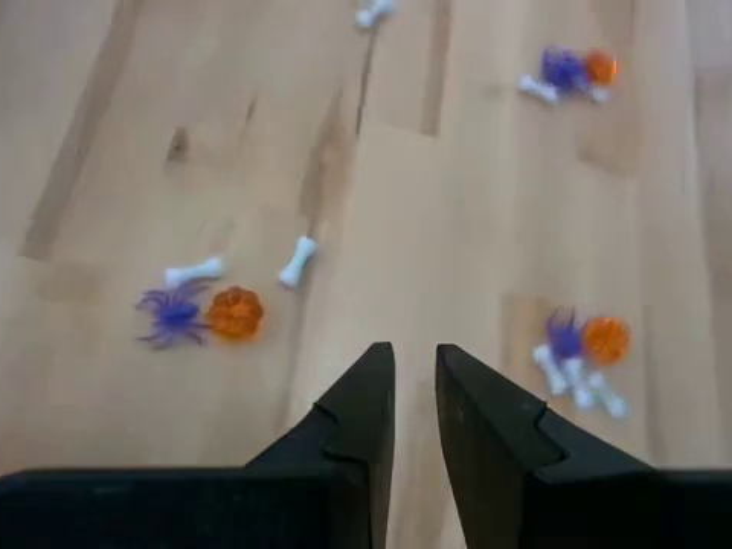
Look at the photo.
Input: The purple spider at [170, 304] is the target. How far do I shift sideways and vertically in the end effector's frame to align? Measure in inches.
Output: 3.8 inches left, then 1.1 inches down
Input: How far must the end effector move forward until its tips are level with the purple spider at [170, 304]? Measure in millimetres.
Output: 98 millimetres
